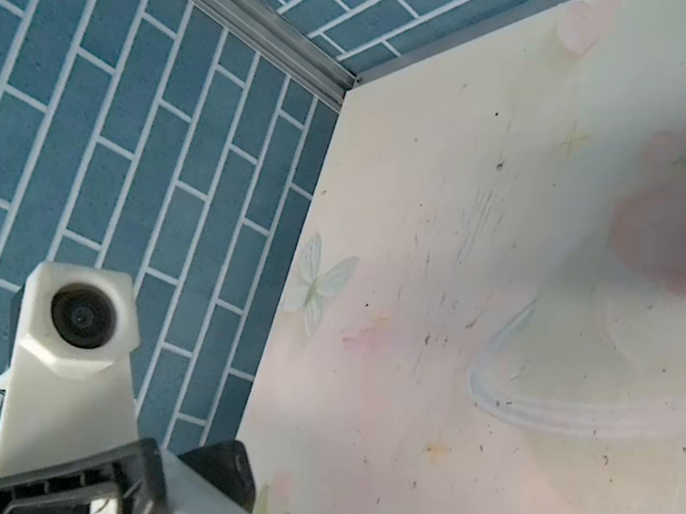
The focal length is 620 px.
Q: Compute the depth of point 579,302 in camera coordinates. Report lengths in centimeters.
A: 38.1 cm
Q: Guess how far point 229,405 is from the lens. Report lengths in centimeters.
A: 71.6 cm
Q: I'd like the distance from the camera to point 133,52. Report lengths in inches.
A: 26.6 in
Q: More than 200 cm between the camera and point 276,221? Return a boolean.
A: false
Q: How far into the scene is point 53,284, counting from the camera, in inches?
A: 8.6 in
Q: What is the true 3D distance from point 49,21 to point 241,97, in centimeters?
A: 19.6 cm
